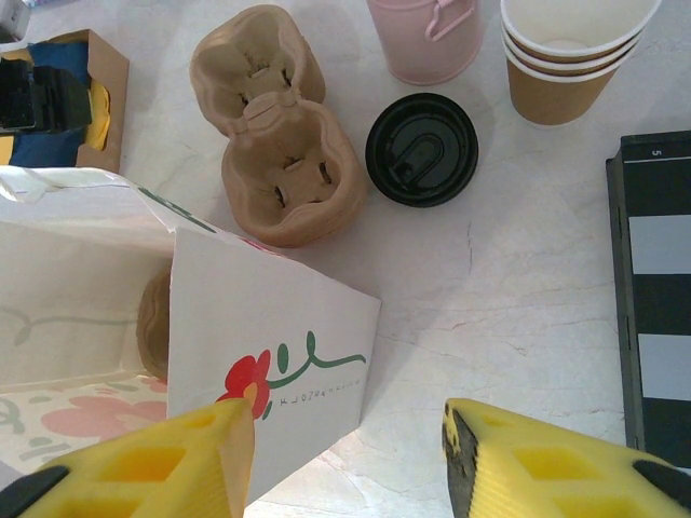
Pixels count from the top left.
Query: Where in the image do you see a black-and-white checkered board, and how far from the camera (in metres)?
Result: (653, 271), 0.278 metres
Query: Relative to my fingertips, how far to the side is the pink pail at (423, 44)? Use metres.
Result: 0.065 metres to the right
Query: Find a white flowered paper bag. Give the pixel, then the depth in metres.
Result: (293, 325), 0.209 metres
